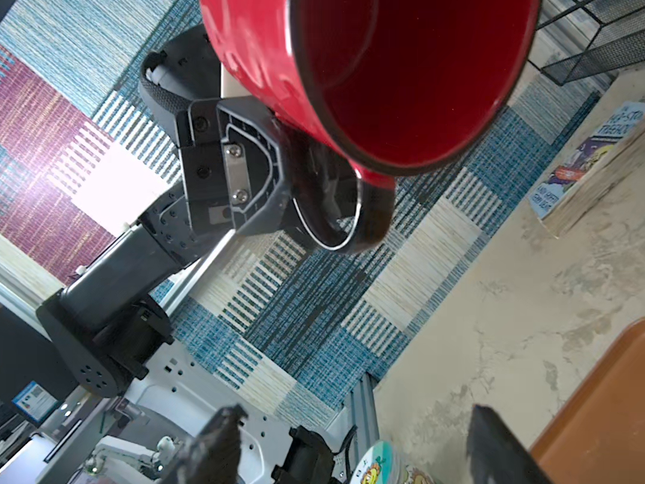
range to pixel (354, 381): 86.9 cm.
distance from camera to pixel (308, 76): 9.0 cm.
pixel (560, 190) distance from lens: 55.4 cm.
